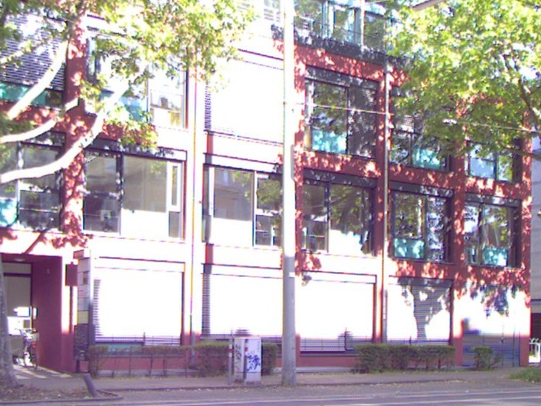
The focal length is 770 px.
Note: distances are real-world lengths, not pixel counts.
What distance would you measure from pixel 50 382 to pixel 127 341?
436 cm

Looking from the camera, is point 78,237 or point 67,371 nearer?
point 67,371

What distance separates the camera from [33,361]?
2043cm

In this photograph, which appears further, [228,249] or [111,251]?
[228,249]

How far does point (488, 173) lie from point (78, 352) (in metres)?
18.3

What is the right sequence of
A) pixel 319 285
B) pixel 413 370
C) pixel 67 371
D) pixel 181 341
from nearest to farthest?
pixel 67 371 → pixel 181 341 → pixel 413 370 → pixel 319 285

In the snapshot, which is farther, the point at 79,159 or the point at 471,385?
the point at 79,159

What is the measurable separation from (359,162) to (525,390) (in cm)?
1097

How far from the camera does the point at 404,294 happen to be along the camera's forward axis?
27.9 metres

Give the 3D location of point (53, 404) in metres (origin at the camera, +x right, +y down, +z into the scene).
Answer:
(-3.70, 3.26, 12.55)

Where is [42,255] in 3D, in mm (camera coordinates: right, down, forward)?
(-6457, 1408, 21411)

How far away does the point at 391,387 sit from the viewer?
18.6m

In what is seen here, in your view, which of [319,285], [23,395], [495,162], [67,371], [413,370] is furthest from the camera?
[495,162]

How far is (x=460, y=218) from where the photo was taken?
35.5m

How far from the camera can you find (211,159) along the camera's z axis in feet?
78.2

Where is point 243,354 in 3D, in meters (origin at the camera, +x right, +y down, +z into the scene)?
(-0.69, 3.63, 19.04)

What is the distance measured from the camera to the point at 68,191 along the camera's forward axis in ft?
68.3

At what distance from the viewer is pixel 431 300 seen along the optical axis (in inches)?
1125

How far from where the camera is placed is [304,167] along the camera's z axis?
2587cm

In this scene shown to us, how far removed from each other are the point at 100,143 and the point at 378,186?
33.8 feet

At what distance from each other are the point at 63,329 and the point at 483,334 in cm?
1672

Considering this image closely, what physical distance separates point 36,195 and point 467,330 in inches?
715

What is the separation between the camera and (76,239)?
2085 centimetres
